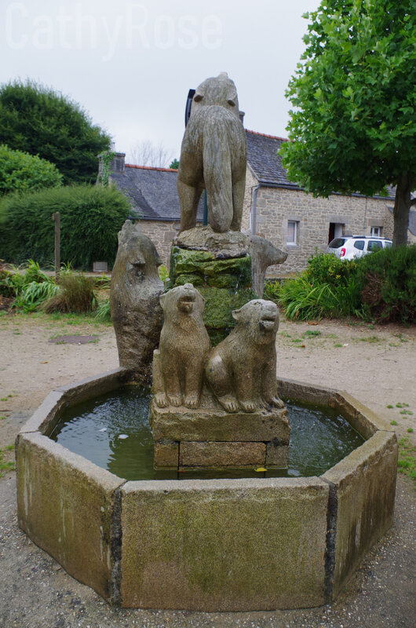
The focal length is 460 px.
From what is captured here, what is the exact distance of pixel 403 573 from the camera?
2.32 metres

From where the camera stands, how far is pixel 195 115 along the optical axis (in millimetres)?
3330

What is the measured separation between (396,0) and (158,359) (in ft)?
30.3

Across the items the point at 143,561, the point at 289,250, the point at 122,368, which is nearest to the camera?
the point at 143,561

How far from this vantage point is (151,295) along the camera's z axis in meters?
4.10

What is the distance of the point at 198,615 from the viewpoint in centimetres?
201

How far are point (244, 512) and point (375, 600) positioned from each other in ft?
2.52

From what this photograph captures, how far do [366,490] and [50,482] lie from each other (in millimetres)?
1604

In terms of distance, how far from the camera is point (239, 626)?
1956mm

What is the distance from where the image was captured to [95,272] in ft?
52.9

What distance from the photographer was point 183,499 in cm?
200

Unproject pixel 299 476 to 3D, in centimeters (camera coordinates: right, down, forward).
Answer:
(54, 96, 272)

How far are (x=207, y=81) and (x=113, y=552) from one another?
124 inches

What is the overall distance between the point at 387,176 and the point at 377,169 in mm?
260

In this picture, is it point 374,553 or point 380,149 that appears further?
point 380,149

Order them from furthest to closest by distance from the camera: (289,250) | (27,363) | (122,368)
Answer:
(289,250), (27,363), (122,368)

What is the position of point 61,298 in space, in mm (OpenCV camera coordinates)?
(-3365, -352, 10586)

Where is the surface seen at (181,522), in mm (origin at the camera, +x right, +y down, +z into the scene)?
(-115, 908, 2006)

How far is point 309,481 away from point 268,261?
76.1 inches

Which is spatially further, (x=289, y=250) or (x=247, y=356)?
(x=289, y=250)

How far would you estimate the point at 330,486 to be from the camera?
6.84 ft

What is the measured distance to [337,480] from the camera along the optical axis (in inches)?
83.2

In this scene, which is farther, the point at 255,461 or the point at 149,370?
the point at 149,370
